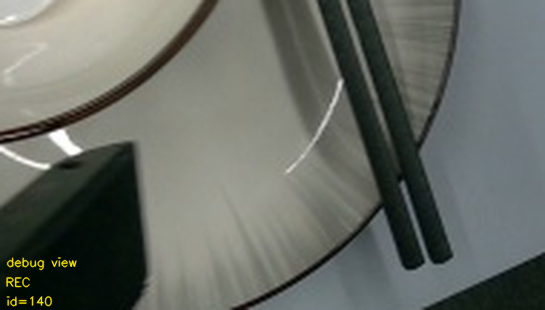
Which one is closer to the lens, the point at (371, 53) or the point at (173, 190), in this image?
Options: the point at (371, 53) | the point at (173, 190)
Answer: the point at (371, 53)
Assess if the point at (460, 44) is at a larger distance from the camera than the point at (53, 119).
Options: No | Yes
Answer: Yes
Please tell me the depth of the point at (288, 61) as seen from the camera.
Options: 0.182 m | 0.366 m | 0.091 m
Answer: 0.182 m
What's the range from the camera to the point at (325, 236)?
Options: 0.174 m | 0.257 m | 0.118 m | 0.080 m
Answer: 0.174 m
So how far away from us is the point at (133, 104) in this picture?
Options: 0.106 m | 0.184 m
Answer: 0.184 m
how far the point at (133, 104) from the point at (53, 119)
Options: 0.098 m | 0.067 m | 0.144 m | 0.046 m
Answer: 0.067 m
